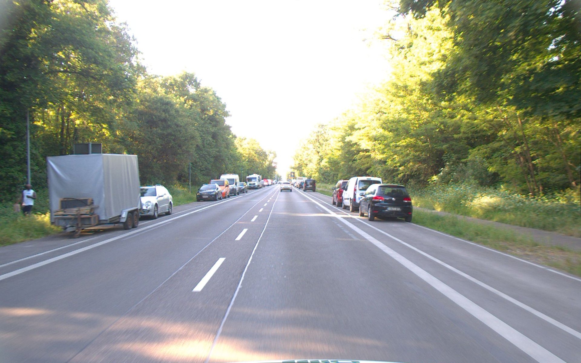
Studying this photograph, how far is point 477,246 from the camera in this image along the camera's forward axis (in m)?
11.7

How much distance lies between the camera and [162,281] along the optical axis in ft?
24.7

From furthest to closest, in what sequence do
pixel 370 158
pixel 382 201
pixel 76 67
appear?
pixel 370 158
pixel 76 67
pixel 382 201

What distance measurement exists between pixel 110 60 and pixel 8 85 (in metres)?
4.84

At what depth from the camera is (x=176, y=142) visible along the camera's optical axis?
5049 centimetres

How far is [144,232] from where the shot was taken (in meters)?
15.1

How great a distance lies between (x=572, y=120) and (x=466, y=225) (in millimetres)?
5060

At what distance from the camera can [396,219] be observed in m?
20.0

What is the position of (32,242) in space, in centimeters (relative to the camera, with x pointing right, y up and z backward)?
(-720, -167, -1339)

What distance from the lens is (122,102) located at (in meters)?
27.3

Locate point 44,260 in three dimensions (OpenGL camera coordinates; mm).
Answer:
(-5215, -1623, -10158)

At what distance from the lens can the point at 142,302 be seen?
244 inches

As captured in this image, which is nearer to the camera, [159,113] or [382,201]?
[382,201]

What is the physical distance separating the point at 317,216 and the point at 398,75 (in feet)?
67.4

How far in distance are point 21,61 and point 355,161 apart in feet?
146

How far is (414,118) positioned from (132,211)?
26.0 m

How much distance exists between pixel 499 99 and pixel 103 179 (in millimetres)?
14090

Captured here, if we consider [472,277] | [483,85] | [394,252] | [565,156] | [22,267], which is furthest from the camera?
[565,156]

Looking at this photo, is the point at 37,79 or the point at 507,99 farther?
the point at 37,79

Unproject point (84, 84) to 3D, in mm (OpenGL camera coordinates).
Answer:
(-12023, 5137, -27923)

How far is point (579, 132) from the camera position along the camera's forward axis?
17292 millimetres

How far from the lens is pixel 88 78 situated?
25.5m
